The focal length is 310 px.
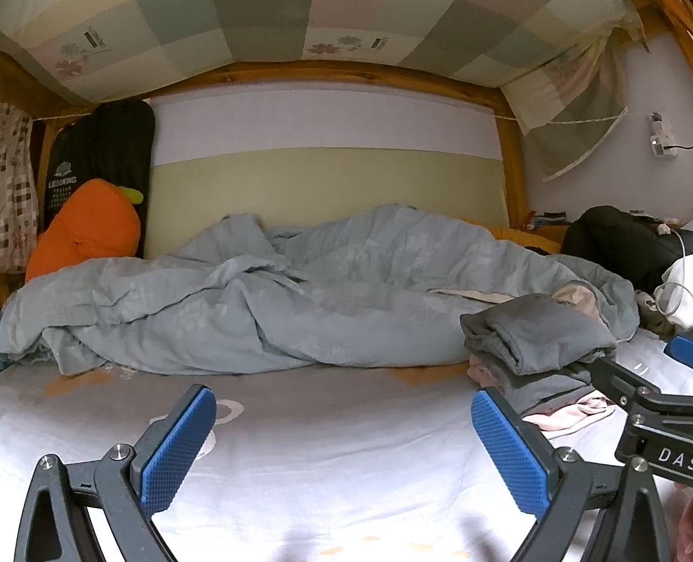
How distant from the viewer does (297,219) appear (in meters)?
0.989

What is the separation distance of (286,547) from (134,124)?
121.5 cm

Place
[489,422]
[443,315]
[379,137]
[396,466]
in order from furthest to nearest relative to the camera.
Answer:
[379,137], [443,315], [396,466], [489,422]

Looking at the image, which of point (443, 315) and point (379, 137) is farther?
point (379, 137)

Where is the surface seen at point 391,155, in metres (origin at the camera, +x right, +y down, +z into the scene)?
(0.166, -0.471, 1.058)

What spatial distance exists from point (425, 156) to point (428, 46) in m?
0.443

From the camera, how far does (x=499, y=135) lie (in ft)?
3.794

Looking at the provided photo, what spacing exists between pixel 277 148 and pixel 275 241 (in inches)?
13.72

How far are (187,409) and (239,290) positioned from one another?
1.501 ft

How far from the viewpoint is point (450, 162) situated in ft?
3.658

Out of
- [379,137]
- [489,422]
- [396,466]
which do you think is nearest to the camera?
[489,422]

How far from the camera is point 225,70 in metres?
0.843

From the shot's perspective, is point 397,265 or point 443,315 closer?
point 443,315

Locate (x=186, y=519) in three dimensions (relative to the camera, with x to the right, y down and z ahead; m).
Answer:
(-0.117, 0.173, 0.147)

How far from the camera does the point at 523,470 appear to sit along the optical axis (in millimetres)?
62

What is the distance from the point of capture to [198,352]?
1.487ft

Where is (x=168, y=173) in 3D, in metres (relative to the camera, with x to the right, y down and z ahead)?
(-0.622, -0.387, 0.891)

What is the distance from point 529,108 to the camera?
2.983 feet

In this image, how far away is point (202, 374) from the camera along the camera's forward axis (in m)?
0.437

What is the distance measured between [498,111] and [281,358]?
54.72 inches

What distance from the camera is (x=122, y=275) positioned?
56.2cm

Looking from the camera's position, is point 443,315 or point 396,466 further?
point 443,315

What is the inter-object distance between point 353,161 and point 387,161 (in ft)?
0.421
